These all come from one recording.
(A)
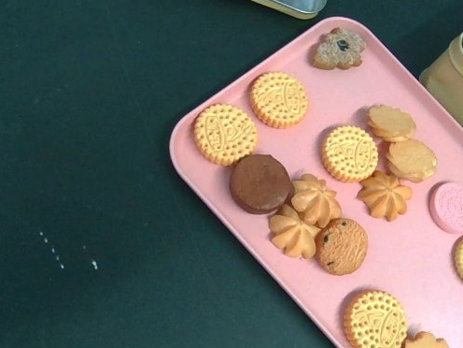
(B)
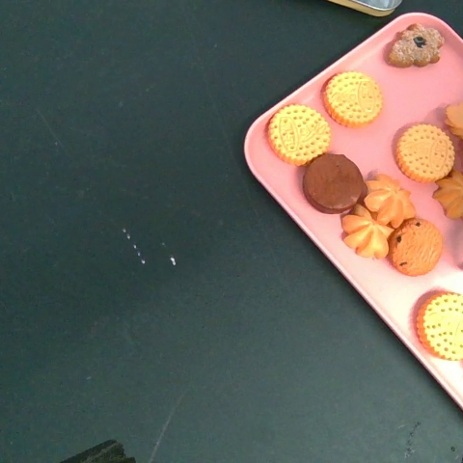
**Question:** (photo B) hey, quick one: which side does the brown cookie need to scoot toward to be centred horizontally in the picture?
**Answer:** Left

